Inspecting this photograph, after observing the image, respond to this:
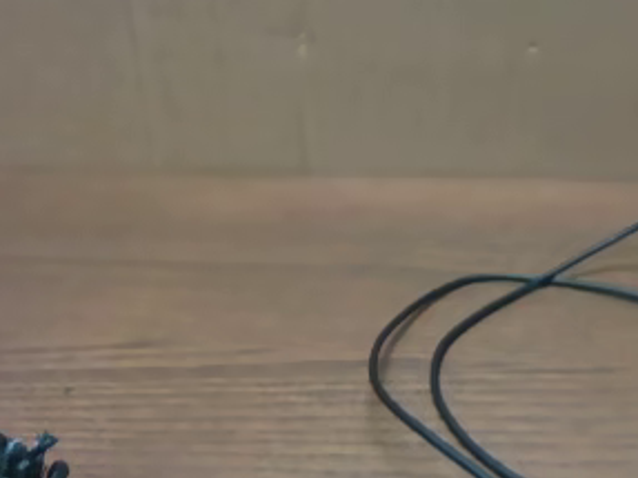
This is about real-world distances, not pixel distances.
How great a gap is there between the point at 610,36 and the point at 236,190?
33.6 centimetres

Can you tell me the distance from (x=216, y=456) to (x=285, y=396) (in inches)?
1.97

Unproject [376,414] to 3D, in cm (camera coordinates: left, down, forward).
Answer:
(-3.0, 9.0, 37.2)

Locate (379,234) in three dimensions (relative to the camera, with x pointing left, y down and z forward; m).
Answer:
(-0.046, -0.004, 0.543)

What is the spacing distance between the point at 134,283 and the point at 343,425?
0.208m

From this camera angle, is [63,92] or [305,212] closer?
[305,212]

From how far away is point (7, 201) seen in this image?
2.149 feet

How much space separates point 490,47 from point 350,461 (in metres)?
0.367

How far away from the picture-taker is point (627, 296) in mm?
441

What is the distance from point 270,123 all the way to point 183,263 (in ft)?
0.577

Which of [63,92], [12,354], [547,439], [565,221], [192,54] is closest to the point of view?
[547,439]

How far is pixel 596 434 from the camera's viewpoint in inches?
13.51

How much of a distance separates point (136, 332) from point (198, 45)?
283 millimetres

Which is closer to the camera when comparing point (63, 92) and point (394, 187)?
point (394, 187)

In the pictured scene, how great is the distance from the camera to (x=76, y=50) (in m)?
0.658

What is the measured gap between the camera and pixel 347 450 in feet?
1.161

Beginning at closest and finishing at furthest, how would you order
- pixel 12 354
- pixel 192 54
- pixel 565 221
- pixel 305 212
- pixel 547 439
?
1. pixel 547 439
2. pixel 12 354
3. pixel 565 221
4. pixel 305 212
5. pixel 192 54

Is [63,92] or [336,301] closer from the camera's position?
[336,301]

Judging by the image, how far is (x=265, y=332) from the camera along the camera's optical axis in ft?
1.460

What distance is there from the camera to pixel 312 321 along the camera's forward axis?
45.2cm

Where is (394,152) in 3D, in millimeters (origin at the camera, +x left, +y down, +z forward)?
(-68, -77, 632)

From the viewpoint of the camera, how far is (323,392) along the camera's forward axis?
1.286 feet

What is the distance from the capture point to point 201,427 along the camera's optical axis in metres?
0.377
